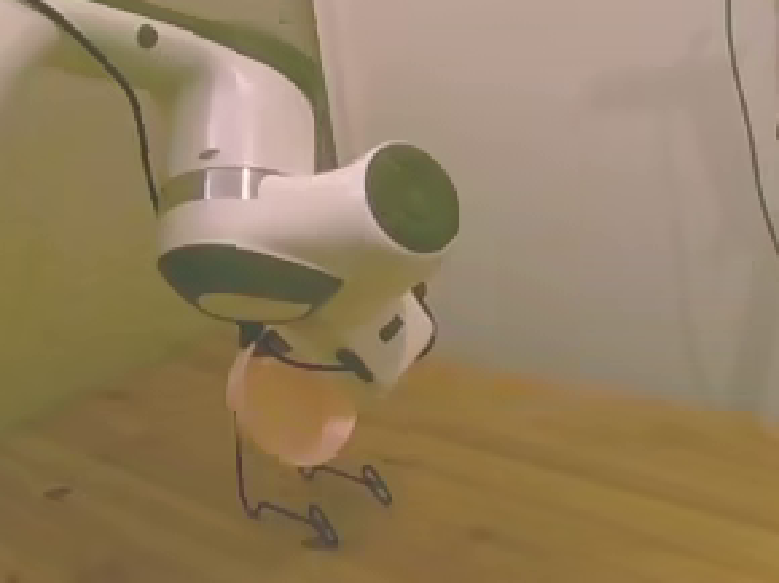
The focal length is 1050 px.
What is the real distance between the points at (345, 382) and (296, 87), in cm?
25.7
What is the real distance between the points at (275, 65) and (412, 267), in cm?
15.1
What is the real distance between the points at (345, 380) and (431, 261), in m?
0.209
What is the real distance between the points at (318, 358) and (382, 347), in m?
0.086
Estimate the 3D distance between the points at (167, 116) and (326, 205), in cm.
12.6
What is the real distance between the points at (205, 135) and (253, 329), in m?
0.279
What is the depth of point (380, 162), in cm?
61.3
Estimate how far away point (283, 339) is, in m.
0.839
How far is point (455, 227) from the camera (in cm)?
63.2
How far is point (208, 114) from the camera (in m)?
0.629
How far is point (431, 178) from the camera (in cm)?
62.9
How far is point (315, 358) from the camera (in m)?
0.807
